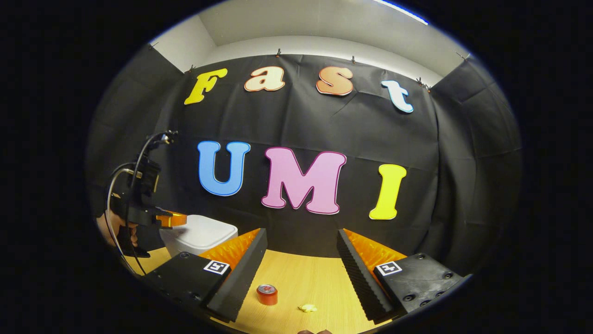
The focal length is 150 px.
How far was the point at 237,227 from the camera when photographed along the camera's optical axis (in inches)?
27.41

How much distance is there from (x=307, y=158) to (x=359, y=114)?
0.388m

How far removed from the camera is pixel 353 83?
2.367 ft

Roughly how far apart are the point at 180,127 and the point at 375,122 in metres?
1.092

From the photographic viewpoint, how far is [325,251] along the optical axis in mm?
690

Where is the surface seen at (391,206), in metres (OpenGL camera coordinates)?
(0.480, -0.204, -0.642)

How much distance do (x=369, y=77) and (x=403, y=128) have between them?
18.42 inches

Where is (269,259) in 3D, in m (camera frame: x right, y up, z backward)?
(-0.155, -0.525, -0.641)

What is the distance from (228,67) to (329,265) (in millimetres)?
1502

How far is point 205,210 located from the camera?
680mm

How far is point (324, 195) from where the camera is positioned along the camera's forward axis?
2.132 feet

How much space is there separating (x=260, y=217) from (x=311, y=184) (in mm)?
313

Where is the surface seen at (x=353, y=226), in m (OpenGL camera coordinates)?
(0.271, -0.312, -0.658)

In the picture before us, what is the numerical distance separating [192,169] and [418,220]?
1.349 metres

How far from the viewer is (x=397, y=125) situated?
0.666 m

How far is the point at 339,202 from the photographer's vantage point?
2.140 ft

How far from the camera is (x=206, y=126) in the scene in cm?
62.9

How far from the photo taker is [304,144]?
0.664 m
